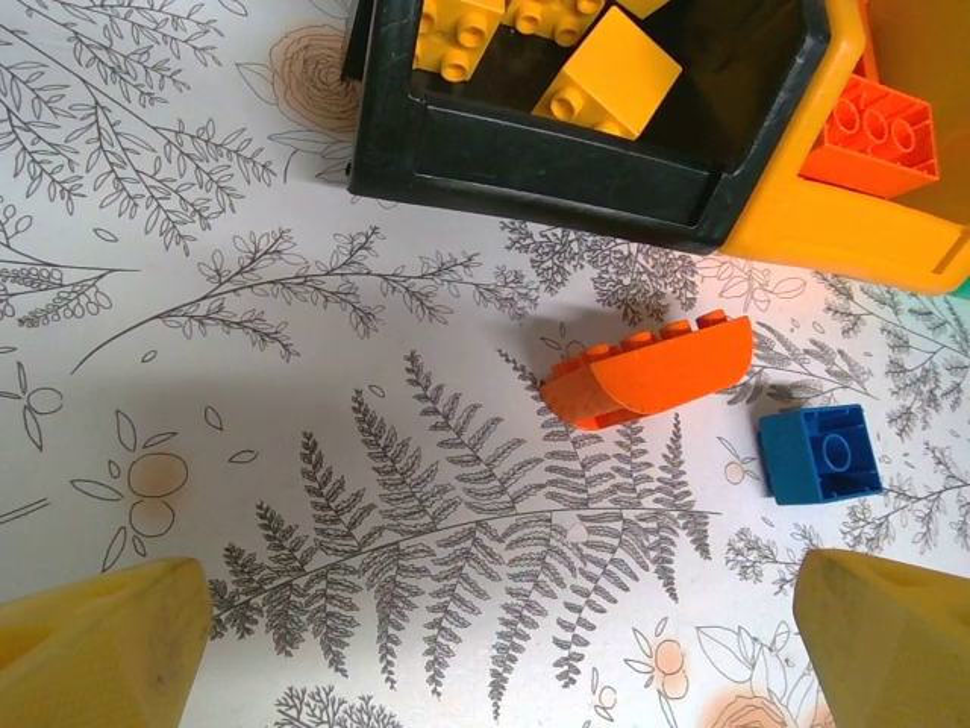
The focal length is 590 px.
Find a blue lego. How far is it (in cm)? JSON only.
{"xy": [816, 451], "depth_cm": 20.0}
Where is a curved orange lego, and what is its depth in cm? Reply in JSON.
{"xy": [647, 375], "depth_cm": 16.6}
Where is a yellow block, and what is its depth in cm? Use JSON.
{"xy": [617, 76], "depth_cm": 18.6}
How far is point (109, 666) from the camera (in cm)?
7.2
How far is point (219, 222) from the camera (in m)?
0.162
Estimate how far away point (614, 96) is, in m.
0.184
